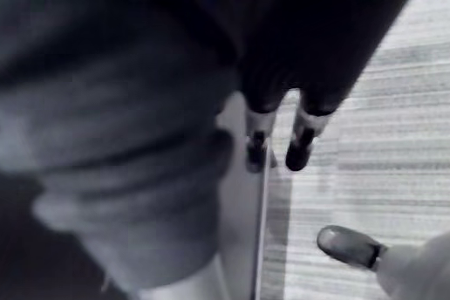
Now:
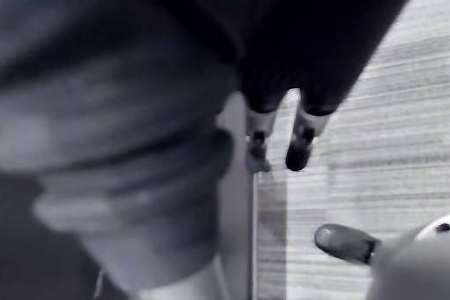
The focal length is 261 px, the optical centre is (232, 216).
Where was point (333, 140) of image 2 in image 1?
[343, 140]
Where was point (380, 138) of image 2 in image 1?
[391, 140]
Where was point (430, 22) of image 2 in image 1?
[449, 26]
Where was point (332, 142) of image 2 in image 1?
[342, 141]
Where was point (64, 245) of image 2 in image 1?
hidden
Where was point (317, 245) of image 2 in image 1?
[318, 246]
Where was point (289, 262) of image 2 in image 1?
[288, 262]
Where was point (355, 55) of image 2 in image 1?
on the gripper
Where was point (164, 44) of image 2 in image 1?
on the gripper
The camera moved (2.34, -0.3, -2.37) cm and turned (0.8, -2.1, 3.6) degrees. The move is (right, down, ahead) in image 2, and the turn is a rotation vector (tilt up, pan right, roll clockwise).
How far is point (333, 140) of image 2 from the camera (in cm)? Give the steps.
Match in image 1: (343, 140)
Lens distortion: small
Without the rotation = (343, 140) rotated by (-0.8, 2.1, -3.6) degrees = (349, 136)
Parallax in x = 349 - 333 = 16 px
Pixels from centre = 349 - 232 = 117 px
Depth = (focal length × move right - pixels from centre × move ahead) / parallax = (261 × 2.34 - 117 × (-2.37)) / 16 = (610.74 - (-277.29)) / 16 = 888.03 / 16 = 55.5 cm
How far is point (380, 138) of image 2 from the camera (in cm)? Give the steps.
Match in image 1: (391, 140)
Lens distortion: small
Without the rotation = (391, 140) rotated by (-0.8, 2.1, -3.6) degrees = (399, 132)
Parallax in x = 399 - 380 = 19 px
Pixels from centre = 399 - 232 = 167 px
Depth = (focal length × move right - pixels from centre × move ahead) / parallax = (261 × 2.34 - 167 × (-2.37)) / 19 = (610.74 - (-395.79)) / 19 = 1006.53 / 19 = 53.0 cm
